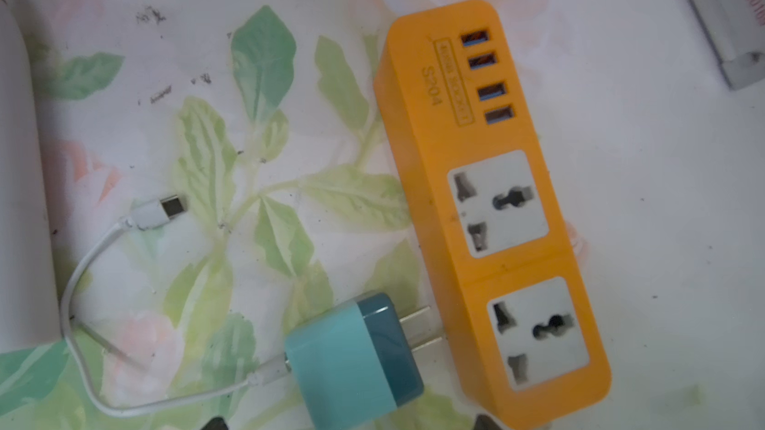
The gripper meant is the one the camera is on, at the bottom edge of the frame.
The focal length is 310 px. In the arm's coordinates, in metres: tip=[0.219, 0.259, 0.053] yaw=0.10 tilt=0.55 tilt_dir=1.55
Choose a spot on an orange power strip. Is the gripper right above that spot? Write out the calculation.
Orange power strip: pixel (529, 357)
Where the gripper would land: (347, 403)
Gap right in the picture ≈ 0.066 m
Gap up in the picture ≈ 0.017 m
Picture right, in the arm's axes = (cos(yaw), sin(yaw)) = (cos(0.10), sin(0.10)) = (0.995, 0.100)
Picture up, in the arm's axes = (-sin(yaw), cos(yaw)) = (-0.100, 0.995)
Move = gap right * picture right + gap up * picture up = 0.066 * (0.995, 0.100) + 0.017 * (-0.100, 0.995) = (0.064, 0.024) m
New position = tip + move = (0.219, 0.259) + (0.064, 0.024) = (0.283, 0.283) m
Length of the move = sqrt(0.064^2 + 0.024^2) = 0.068 m
Lined up (within 0.02 m)? 0.068 >= 0.02, so no
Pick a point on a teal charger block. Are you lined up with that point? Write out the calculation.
Teal charger block: pixel (349, 352)
Where the gripper would land: (347, 403)
Gap right in the picture ≈ 0.001 m
Gap up in the picture ≈ 0.018 m
Picture right, in the arm's axes = (cos(yaw), sin(yaw)) = (cos(0.10), sin(0.10)) = (0.995, 0.100)
Picture up, in the arm's axes = (-sin(yaw), cos(yaw)) = (-0.100, 0.995)
Move = gap right * picture right + gap up * picture up = 0.001 * (0.995, 0.100) + 0.018 * (-0.100, 0.995) = (-0.001, 0.018) m
New position = tip + move = (0.219, 0.259) + (-0.001, 0.018) = (0.218, 0.277) m
Length of the move = sqrt((-0.001)^2 + 0.018^2) = 0.018 m
Lined up (within 0.02 m)? 0.018 < 0.02, so yes
